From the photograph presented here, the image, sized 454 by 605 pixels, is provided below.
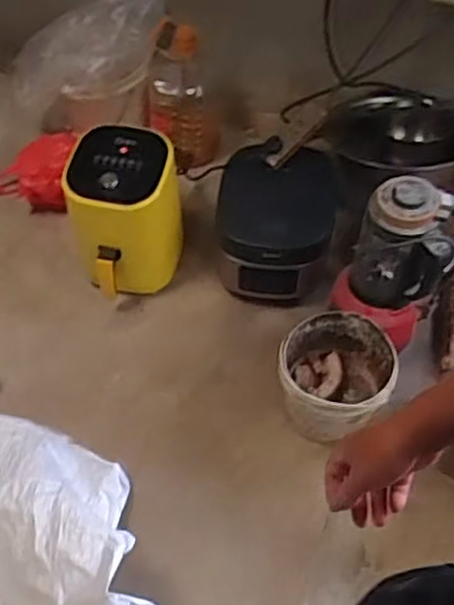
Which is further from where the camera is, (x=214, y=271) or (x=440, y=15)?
(x=214, y=271)

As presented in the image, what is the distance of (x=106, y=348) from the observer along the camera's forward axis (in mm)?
1586

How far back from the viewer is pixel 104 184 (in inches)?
55.65

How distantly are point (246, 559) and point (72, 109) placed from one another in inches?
45.26

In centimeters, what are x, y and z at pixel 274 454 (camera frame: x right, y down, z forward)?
(9.4, 31.0, 136.6)

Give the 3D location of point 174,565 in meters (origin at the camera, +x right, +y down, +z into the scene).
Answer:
(-0.100, 0.497, 1.229)

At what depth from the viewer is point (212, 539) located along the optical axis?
126.6 cm

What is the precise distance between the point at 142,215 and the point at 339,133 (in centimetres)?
46.7

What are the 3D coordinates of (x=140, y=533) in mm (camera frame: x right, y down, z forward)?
(-168, 445, 1259)

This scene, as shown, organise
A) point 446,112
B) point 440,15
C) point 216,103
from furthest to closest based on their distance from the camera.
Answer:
point 216,103 → point 446,112 → point 440,15

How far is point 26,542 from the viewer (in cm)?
107.9

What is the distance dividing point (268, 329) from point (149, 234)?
0.346m

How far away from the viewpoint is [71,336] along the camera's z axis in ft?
5.213

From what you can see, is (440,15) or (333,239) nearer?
(440,15)

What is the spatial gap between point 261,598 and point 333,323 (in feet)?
1.786

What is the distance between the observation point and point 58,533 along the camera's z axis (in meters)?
1.089

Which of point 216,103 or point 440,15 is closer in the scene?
point 440,15

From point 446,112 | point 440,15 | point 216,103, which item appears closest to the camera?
point 440,15

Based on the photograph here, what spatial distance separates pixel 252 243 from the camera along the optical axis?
1.470 metres

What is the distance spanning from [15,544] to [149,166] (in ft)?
2.648

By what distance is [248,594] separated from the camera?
4.007 ft

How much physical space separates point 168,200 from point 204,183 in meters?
0.297

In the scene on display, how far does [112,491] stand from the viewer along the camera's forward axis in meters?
1.273
